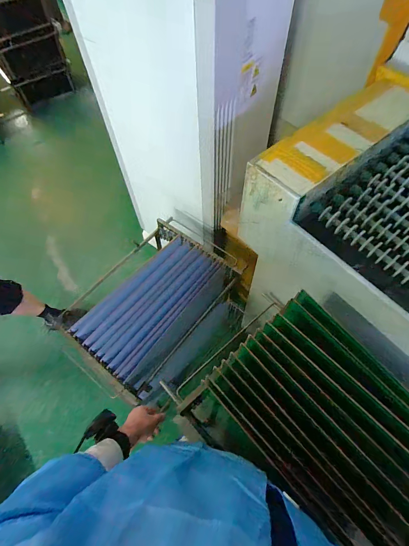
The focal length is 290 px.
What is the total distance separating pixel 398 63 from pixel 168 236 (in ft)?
2.97

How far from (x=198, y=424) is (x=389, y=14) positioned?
1.20m

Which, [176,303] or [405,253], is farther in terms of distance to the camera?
[176,303]

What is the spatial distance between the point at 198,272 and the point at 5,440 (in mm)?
1177

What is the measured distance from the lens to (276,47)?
2.710ft

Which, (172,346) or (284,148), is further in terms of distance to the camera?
(172,346)

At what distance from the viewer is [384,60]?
801mm

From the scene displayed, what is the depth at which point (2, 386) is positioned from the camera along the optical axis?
4.474ft

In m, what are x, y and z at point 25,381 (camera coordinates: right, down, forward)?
(-0.861, 0.520, 1.380)

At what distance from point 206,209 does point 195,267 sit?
26.7 centimetres

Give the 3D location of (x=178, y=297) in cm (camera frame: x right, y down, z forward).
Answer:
(-8.8, 8.5, 98.7)

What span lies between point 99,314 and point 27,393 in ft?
2.38

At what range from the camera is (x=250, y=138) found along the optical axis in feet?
3.38

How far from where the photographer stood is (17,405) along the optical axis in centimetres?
132.7

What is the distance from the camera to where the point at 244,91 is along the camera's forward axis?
83.6cm

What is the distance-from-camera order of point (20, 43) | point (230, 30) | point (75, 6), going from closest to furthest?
point (230, 30), point (75, 6), point (20, 43)

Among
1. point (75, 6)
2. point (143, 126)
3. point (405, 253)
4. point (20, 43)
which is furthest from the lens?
point (20, 43)

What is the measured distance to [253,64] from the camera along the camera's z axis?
787 millimetres

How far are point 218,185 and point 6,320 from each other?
1.16 meters

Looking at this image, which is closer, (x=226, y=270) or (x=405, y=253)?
(x=405, y=253)

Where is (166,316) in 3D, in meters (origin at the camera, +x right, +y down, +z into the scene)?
(-0.128, 0.144, 0.956)

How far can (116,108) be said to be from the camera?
115.5 centimetres

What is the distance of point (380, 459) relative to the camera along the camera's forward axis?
0.46 meters
